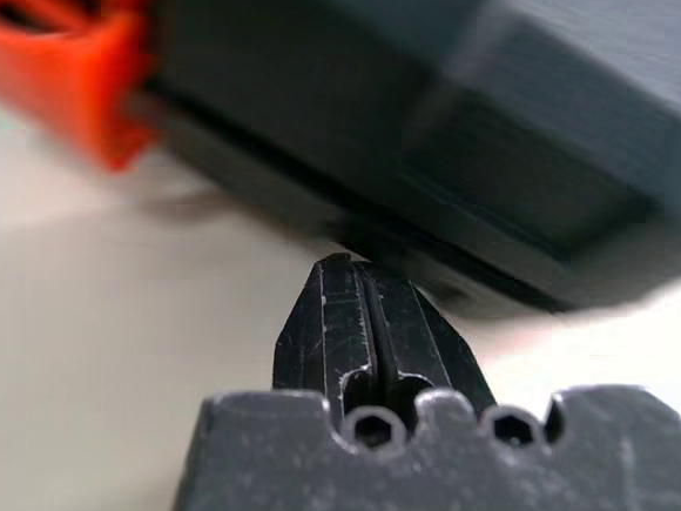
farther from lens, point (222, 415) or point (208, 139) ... point (208, 139)
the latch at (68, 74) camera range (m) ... 0.07
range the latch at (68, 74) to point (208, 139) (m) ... 0.02
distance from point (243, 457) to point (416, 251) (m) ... 0.04
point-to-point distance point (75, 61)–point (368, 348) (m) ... 0.06
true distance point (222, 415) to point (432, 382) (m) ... 0.03
